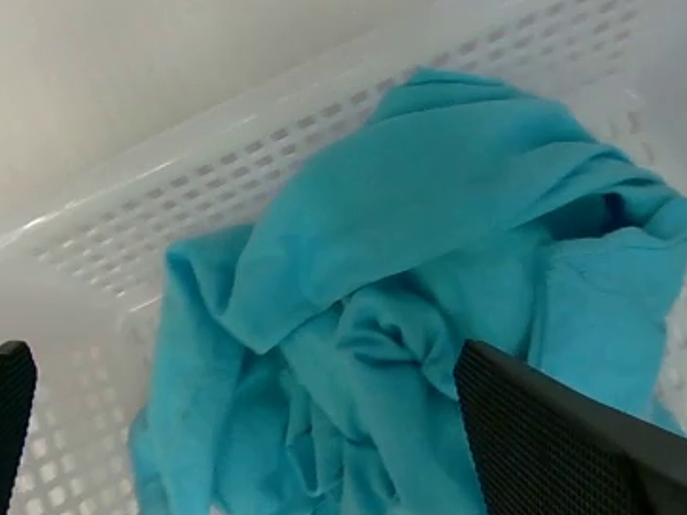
**Please report the distance between the lens and the teal garment at (432,313). Use a full sentence.**
From where the picture was taken, the teal garment at (432,313) is about 0.271 m away.

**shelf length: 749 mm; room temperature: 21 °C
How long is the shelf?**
749 mm

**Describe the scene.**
A crumpled teal piece of fabric lies in a white plastic basket with small holes. Two dark, ridged gripper fingers reach in from the lower left and lower right edges. The view looks down into the basket.

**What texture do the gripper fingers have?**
Fine ridges

**Tell me how far into the scene the perforated basket at (110,228) sits, measured from the camera. Use a full sentence.**
The camera sees the perforated basket at (110,228) at a depth of 0.282 m.

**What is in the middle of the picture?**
Crumpled teal fabric

